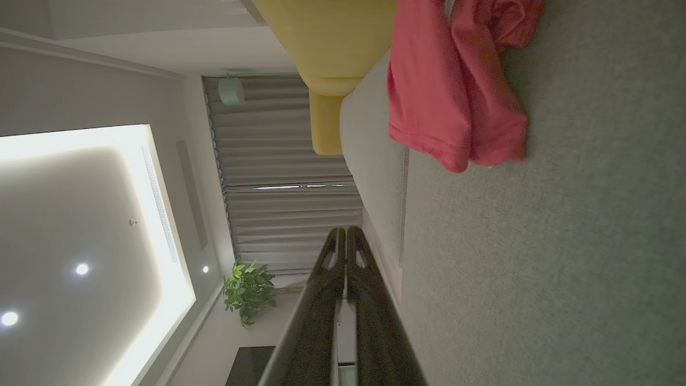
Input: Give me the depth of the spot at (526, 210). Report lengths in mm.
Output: 152 mm
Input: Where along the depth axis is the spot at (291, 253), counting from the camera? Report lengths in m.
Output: 4.195 m
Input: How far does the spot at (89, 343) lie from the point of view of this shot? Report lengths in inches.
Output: 80.5 in
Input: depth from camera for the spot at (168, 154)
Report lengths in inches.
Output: 118.0 in
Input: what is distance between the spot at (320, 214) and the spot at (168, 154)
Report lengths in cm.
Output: 205.0 cm
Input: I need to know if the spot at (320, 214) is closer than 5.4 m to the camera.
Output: yep
